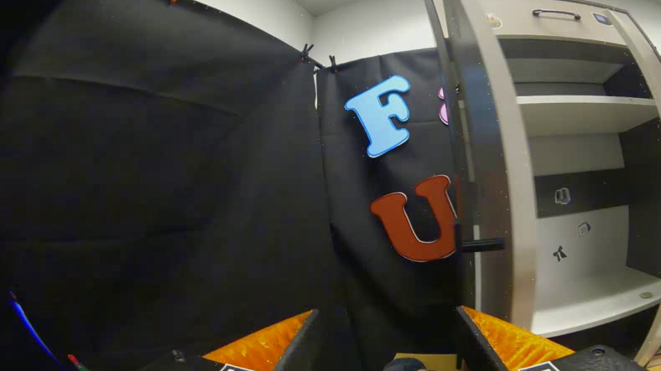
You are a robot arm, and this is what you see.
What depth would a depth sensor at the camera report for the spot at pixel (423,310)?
Approx. 86.0 cm
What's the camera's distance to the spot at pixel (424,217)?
Approx. 87.8 cm
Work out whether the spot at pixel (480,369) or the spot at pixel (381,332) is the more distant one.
The spot at pixel (381,332)
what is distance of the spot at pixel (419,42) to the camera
Approx. 116.0 cm
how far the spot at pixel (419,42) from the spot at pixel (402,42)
Approx. 9.5 cm
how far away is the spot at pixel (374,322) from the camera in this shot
Approx. 92.5 cm
